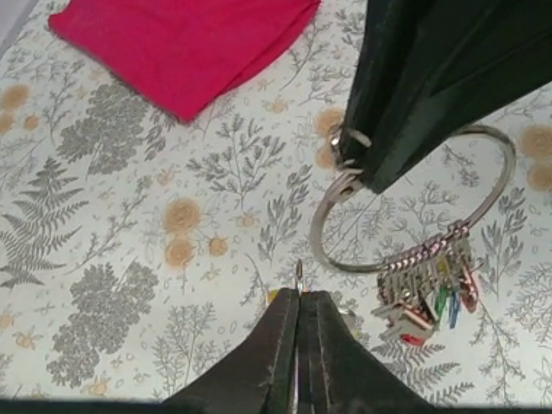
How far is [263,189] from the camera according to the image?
0.57 meters

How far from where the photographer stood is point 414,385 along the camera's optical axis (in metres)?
0.44

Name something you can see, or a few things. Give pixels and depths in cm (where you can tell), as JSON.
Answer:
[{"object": "ring", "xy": [336, 259]}, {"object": "red cloth", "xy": [183, 13], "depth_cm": 69.3}]

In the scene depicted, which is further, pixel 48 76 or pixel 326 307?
pixel 48 76

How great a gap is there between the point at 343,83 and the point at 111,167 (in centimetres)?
26.7

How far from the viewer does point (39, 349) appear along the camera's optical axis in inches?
21.06

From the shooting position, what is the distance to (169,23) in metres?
0.69

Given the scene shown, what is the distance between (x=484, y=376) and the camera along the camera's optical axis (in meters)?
0.43

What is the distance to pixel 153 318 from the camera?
0.52 m

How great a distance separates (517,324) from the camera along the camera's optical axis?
44.8 centimetres

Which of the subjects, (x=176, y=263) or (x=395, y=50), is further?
(x=176, y=263)

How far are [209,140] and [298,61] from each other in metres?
0.14

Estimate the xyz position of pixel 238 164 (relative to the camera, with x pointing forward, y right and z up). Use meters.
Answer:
(0.589, -0.037, 0.043)

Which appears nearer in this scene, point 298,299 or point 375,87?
point 298,299

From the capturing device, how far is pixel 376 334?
18.50 inches

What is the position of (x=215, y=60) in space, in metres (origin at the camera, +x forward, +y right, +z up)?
(0.649, -0.067, 0.165)

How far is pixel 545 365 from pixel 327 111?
0.32 meters

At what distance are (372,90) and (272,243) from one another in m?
0.39
